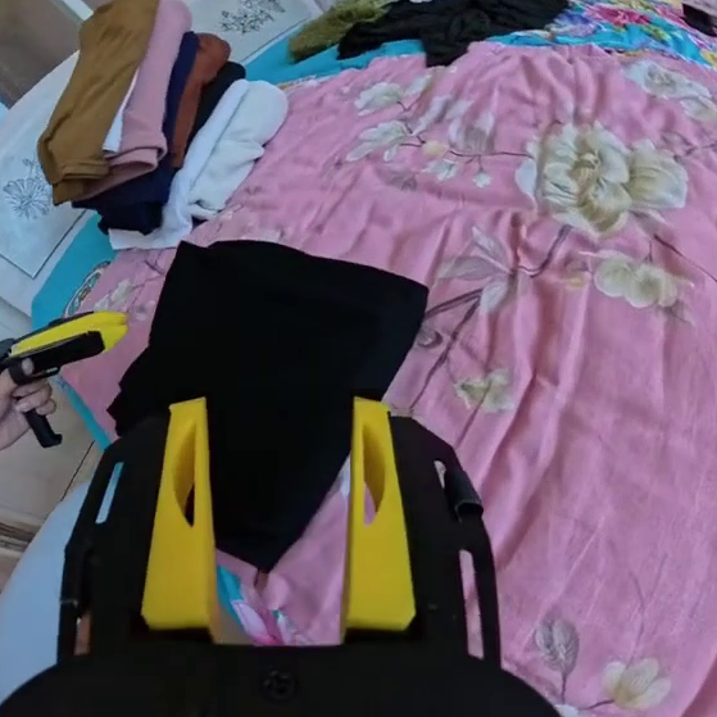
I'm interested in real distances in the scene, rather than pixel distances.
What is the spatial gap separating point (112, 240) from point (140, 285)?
0.218 metres

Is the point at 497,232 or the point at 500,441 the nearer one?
the point at 500,441

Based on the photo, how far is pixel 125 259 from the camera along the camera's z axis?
63.1cm

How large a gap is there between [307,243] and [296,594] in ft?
1.179

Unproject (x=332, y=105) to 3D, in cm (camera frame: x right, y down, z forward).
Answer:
(-2.6, -47.8, 59.8)

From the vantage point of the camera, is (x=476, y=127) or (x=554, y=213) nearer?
(x=554, y=213)

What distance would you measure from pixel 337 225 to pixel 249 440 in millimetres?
268

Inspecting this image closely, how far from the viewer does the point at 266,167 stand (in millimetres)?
571

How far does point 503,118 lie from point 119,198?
23.37 inches

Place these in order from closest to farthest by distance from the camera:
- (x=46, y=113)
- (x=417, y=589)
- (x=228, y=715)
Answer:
(x=228, y=715), (x=417, y=589), (x=46, y=113)

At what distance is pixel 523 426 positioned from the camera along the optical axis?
0.729 feet

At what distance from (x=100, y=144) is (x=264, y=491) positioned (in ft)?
1.685

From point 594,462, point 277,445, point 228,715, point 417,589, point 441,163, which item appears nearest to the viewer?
point 228,715

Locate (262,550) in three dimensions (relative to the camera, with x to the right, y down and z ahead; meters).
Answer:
(-0.067, 0.142, 0.234)

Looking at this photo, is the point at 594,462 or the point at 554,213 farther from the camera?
the point at 554,213

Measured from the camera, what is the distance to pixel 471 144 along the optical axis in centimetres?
40.8

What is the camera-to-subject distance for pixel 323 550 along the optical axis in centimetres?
22.0

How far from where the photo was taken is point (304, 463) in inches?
9.93

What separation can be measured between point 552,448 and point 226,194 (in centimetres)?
59.6

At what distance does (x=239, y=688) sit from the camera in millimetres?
36

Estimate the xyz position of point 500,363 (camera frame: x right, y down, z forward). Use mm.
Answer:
(102, 2, 251)

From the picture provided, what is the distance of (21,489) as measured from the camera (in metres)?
1.114

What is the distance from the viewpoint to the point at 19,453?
1.094 m
